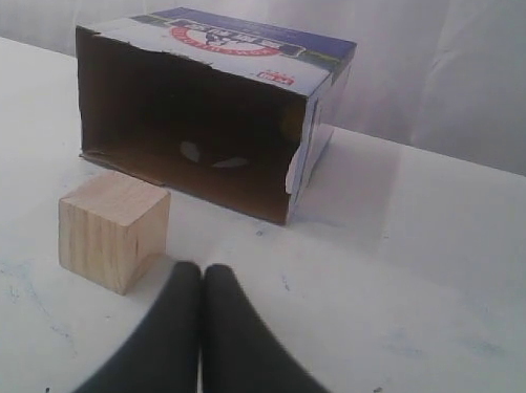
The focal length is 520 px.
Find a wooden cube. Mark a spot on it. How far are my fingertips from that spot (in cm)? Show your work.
Where the fingertips would meet: pixel (200, 302), depth ≈ 12.0 cm
Wooden cube: pixel (113, 219), depth ≈ 35.8 cm
Ahead = object depth − fingertip depth = 35.8 − 12.0 = 23.8 cm
Right of the fingertips ≈ -6.1 cm
Down from the fingertips ≈ 0.6 cm
Total distance = √(ahead² + right² + down²) = √(23.8² + (-6.1)² + 0.6²) = 24.6 cm
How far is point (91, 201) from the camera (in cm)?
37.5
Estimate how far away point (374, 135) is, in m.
0.724
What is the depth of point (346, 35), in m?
0.684
